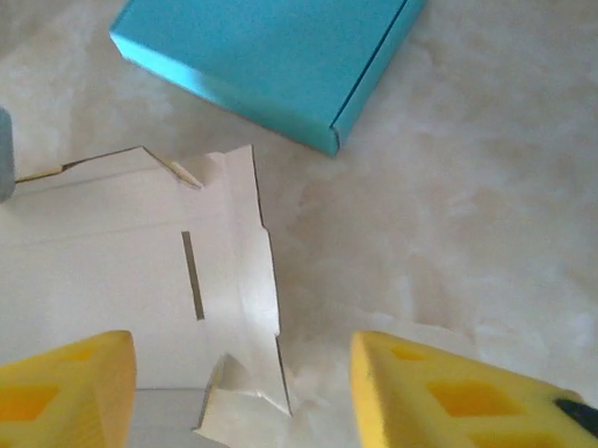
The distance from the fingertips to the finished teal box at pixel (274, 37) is 248 mm.
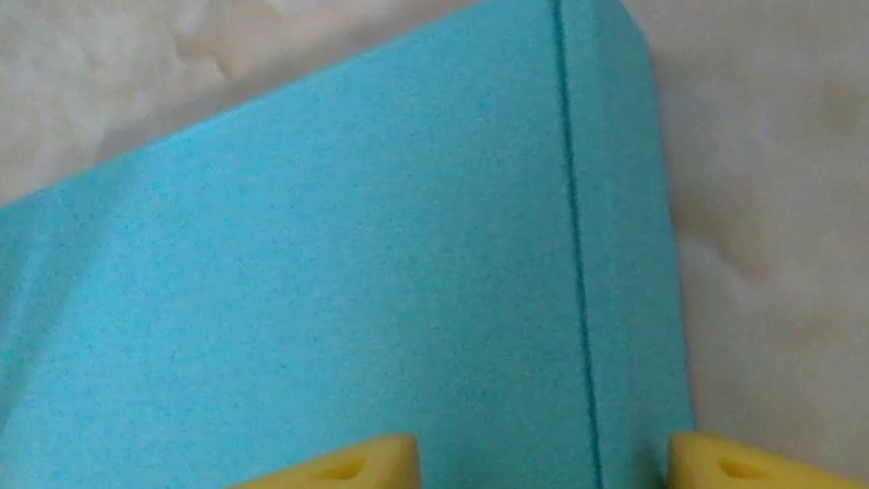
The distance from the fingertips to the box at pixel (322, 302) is 47 mm.
